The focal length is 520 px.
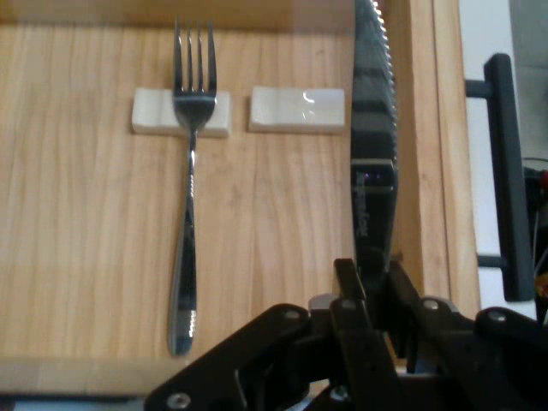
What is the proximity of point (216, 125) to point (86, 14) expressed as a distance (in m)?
0.145

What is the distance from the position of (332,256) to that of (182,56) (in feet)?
0.666

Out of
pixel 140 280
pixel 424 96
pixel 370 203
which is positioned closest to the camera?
pixel 370 203

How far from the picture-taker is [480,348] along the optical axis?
0.366 feet

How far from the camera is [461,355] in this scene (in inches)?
4.29

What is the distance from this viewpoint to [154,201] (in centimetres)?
39.9

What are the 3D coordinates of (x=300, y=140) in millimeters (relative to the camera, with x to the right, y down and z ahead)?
(20, -51, 414)

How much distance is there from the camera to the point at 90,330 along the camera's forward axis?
1.231 ft

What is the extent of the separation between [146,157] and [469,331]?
329mm

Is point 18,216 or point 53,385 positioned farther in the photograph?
point 18,216

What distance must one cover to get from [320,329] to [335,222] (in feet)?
0.869

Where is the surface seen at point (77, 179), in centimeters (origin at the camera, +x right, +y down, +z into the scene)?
(-15.2, -2.0, 40.2)

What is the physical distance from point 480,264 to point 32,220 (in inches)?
12.98

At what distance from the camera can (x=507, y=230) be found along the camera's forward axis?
14.61 inches

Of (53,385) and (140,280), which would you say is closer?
(53,385)

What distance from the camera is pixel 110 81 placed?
0.422 m

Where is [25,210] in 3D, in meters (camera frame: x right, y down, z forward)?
(-0.189, 0.004, 0.396)

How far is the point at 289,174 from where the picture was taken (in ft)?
1.336

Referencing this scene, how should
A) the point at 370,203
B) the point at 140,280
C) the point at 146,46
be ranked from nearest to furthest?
the point at 370,203, the point at 140,280, the point at 146,46

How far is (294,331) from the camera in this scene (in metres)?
0.129

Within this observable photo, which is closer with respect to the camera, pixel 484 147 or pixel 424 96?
pixel 424 96

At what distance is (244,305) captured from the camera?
0.382 m

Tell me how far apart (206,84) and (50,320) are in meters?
0.211
